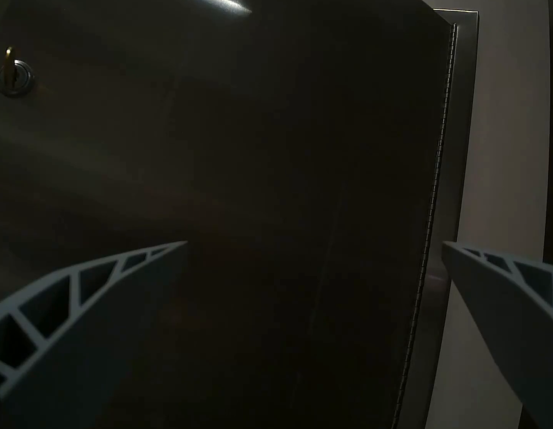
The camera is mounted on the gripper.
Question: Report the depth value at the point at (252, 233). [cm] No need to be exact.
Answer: 28

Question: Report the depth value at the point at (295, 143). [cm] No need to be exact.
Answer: 29

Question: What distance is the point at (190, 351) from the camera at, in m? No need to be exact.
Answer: 0.26

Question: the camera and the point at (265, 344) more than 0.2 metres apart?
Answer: yep

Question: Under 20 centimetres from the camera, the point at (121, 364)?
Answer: yep

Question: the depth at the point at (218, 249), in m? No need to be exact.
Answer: 0.26

